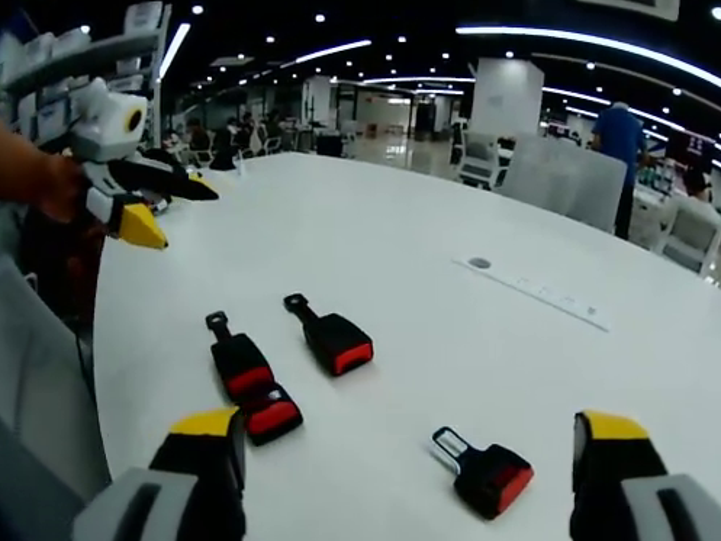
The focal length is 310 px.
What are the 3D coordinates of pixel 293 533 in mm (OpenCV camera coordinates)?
(-54, 180, 151)

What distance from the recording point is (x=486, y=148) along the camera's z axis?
273.4cm

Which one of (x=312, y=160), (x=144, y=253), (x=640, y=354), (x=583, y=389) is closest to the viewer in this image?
(x=583, y=389)

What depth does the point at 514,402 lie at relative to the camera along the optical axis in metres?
0.250

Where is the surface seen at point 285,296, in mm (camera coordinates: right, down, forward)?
(-104, 35, 413)

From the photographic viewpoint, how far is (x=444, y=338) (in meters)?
0.338

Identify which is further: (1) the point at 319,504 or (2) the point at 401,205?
(2) the point at 401,205

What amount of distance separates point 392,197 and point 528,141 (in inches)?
23.90

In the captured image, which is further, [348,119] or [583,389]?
[348,119]

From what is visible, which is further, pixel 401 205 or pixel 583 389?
pixel 401 205

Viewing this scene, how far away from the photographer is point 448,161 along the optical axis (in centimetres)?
530.0

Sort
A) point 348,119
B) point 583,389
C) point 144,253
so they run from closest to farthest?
point 583,389, point 144,253, point 348,119

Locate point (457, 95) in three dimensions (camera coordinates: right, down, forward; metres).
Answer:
(1.944, -3.763, 5.498)

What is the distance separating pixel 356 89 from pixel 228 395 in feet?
23.660

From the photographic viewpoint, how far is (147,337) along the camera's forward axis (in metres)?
0.323

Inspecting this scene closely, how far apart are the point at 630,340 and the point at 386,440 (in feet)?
1.263

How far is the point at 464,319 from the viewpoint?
37.0 centimetres

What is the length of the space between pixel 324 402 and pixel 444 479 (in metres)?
0.126

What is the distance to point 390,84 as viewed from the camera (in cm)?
601.7

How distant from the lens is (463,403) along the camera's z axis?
0.255 metres

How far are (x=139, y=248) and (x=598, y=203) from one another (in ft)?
4.311

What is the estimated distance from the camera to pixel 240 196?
883 millimetres

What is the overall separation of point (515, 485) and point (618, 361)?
258 millimetres
